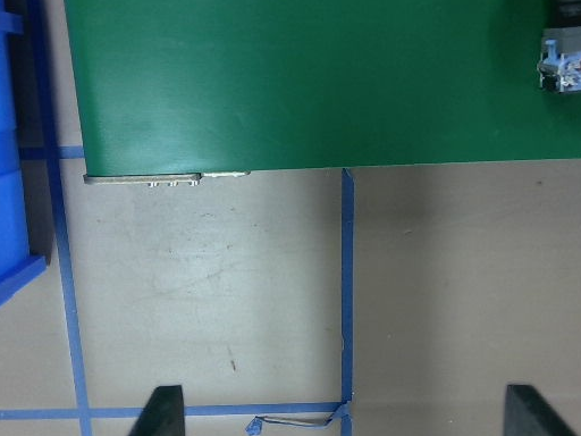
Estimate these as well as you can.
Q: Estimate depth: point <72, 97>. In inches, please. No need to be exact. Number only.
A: 17
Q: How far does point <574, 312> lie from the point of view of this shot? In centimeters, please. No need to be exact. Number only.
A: 46
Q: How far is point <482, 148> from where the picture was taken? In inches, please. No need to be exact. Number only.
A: 14
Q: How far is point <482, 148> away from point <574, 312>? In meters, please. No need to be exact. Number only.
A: 0.21
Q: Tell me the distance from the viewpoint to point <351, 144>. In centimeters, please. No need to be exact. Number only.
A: 36
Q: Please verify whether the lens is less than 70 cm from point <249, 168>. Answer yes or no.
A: Yes.
